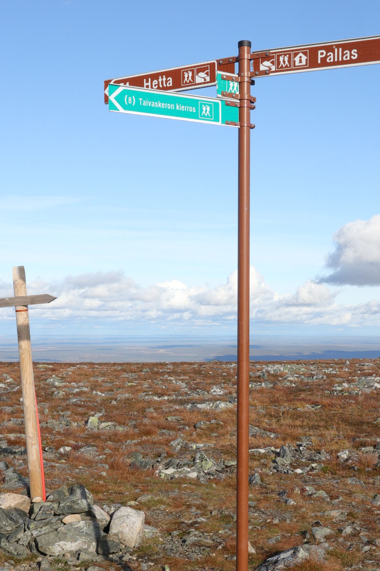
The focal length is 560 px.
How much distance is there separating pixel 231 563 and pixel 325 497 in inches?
186

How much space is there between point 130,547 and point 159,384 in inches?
983

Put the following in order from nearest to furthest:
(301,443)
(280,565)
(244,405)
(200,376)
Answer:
(244,405) < (280,565) < (301,443) < (200,376)

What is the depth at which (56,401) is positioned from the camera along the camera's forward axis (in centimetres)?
2742

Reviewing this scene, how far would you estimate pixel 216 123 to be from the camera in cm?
648

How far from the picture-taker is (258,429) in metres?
21.1

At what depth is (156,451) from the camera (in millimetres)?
17594

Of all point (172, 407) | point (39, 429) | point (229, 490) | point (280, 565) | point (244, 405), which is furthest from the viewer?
point (172, 407)

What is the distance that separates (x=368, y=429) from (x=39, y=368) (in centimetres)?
2992

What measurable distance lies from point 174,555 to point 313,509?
413 cm

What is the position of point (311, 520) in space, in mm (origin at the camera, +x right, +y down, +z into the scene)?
(2619, 5047, 11575)

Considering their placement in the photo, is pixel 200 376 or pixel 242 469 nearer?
pixel 242 469

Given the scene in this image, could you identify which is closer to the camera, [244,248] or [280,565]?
[244,248]

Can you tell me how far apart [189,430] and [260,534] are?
9.68 m

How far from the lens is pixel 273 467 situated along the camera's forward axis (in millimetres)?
15791

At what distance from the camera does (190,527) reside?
11046 mm

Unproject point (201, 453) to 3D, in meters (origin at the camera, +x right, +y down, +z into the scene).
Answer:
(0.34, 5.14, 16.64)

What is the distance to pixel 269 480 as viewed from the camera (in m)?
14.6

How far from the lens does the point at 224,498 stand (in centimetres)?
1311

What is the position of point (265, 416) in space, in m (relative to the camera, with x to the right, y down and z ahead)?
(3.26, 5.65, 23.65)

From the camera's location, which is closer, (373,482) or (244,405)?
(244,405)

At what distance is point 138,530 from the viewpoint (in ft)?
32.6

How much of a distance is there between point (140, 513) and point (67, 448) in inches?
305
